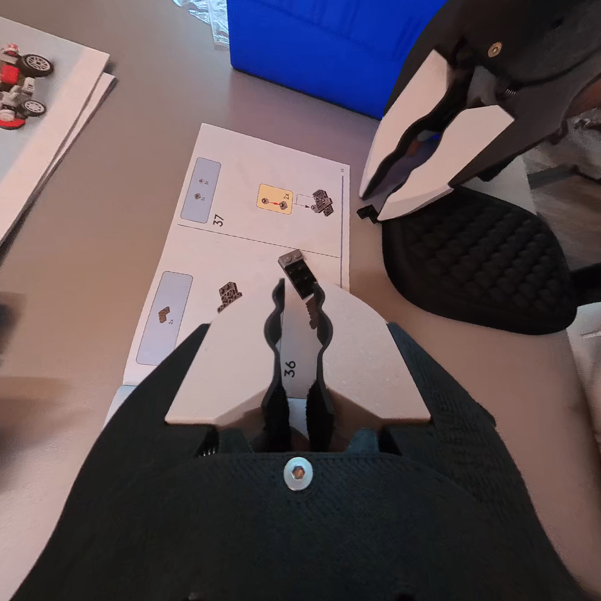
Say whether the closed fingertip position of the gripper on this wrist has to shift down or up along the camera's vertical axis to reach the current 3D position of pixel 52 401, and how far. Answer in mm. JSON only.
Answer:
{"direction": "down", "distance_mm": 58}

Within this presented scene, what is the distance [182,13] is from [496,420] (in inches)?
17.11

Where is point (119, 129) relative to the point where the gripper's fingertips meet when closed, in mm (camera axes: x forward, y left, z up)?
(34, 127, 111)

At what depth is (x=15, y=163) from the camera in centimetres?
15.0

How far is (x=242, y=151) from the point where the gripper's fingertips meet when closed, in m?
0.130

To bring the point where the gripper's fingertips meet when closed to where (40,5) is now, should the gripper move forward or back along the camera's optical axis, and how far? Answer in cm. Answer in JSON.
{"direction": "forward", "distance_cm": 5.1}

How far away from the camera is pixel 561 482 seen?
0.177 metres

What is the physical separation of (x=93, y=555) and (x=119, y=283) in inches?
5.39

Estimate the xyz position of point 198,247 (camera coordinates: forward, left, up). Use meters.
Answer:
(0.165, 0.067, 0.035)

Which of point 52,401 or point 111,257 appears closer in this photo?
point 52,401

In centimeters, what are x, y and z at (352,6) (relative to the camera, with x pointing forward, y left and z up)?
(17.8, -3.7, 20.8)

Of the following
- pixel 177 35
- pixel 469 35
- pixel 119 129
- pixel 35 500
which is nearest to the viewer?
pixel 35 500

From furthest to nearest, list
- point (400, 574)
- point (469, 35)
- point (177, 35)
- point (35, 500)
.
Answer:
point (177, 35), point (469, 35), point (35, 500), point (400, 574)

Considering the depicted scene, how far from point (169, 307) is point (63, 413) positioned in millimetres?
68

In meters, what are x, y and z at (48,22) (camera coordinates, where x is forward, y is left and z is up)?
(0.192, 0.192, 0.212)

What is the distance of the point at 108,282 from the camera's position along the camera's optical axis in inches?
5.67

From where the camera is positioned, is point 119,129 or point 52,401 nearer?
point 52,401

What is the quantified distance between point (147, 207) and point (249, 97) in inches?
5.57

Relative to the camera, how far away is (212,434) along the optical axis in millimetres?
61

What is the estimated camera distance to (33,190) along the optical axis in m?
0.147

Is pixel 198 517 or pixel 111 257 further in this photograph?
pixel 111 257

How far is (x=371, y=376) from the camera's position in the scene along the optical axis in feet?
0.242

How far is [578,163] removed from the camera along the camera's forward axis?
188.5 cm

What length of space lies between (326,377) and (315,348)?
8.9 centimetres

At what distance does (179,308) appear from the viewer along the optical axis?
14.9cm

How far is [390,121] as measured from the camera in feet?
0.574

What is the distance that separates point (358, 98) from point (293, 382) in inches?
10.39
